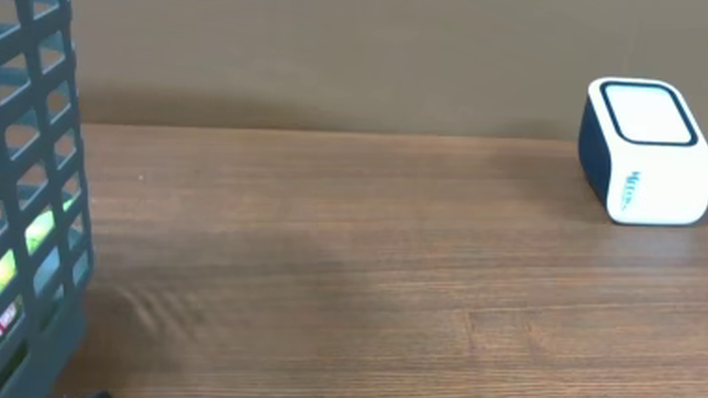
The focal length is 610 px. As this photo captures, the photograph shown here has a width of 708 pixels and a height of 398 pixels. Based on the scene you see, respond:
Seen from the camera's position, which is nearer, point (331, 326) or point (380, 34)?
point (331, 326)

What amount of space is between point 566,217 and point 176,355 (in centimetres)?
31.4

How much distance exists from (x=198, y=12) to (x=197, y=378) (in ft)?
1.22

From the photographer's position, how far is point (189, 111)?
64.0 centimetres

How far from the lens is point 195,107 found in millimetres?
638

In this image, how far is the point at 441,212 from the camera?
0.49 m

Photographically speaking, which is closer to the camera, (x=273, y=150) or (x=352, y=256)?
(x=352, y=256)

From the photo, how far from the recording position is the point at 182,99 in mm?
634

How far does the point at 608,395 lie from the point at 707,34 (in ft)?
1.41

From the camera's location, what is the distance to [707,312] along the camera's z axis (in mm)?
380

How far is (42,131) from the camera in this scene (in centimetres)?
27.9

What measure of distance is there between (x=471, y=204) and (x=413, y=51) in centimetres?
18.0

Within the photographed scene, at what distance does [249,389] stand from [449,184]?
0.27m

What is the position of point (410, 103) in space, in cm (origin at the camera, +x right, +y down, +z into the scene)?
(5.9, -9.8, 62.4)

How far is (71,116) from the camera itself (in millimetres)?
308

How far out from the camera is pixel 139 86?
629mm

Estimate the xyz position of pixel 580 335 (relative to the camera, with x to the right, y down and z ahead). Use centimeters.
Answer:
(14.2, 8.6, 36.4)

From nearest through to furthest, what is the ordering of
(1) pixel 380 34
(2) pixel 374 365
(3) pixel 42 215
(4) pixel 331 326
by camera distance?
(3) pixel 42 215 → (2) pixel 374 365 → (4) pixel 331 326 → (1) pixel 380 34

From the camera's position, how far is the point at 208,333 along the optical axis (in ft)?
1.22

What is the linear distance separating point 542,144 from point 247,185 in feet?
0.98

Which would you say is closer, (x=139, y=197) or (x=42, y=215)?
(x=42, y=215)

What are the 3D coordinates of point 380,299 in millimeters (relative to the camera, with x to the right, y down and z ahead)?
(18, 66, 396)

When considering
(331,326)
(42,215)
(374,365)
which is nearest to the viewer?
(42,215)
